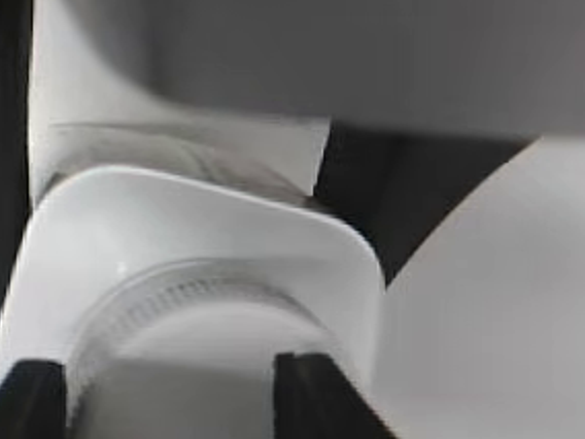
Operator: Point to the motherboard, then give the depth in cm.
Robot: not visible
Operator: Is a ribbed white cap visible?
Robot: yes
